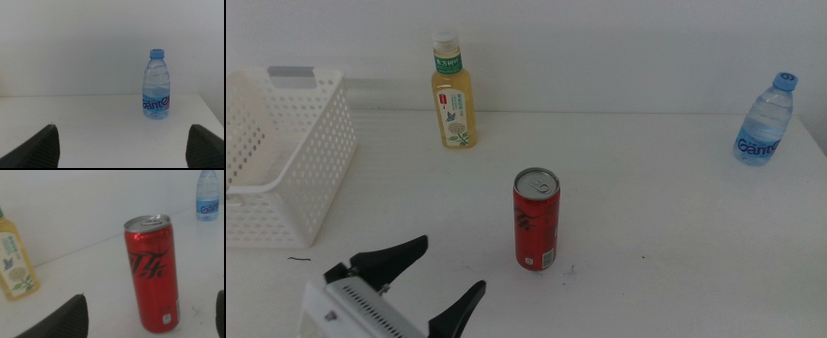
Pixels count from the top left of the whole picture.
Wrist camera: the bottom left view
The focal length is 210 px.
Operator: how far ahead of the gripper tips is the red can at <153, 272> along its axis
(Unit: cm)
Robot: about 11.0 centimeters
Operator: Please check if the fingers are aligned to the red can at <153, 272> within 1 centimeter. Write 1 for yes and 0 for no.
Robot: 0
